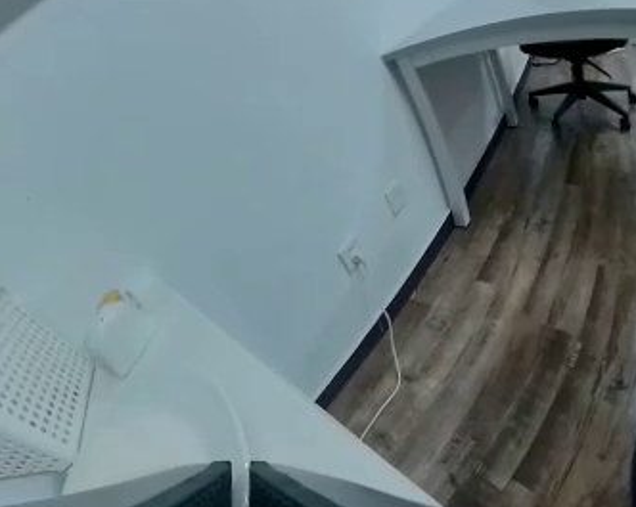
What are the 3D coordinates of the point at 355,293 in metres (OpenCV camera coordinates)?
(0.120, 0.125, 0.927)

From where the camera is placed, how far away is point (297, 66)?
0.70 m

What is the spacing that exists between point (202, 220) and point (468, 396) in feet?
2.81

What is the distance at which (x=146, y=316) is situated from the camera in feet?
1.13

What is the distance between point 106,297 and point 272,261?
415mm

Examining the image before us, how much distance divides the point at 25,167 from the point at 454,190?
1.32 meters

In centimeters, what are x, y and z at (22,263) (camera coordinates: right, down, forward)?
(-52.3, -1.1, 35.4)

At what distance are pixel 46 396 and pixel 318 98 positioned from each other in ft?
2.82

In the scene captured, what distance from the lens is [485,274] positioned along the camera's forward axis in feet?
3.44

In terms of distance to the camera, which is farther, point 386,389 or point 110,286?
point 386,389

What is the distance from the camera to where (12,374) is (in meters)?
0.21

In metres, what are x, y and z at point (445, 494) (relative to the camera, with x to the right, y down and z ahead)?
(0.370, 0.589, 0.587)

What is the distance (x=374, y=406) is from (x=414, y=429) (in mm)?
148

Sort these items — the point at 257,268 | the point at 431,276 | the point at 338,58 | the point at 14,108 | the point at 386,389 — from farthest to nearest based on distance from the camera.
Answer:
the point at 431,276, the point at 386,389, the point at 338,58, the point at 257,268, the point at 14,108

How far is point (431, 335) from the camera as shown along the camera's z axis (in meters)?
0.96

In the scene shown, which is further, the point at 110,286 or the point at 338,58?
the point at 338,58

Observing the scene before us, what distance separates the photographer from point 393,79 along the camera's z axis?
0.94 metres

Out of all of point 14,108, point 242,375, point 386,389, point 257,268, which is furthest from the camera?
point 386,389

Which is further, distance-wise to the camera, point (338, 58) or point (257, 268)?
point (338, 58)

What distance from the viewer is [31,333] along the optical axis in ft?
0.94

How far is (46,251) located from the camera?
385 millimetres

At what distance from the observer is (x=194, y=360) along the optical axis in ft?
0.84

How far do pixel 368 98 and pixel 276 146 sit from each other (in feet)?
1.23
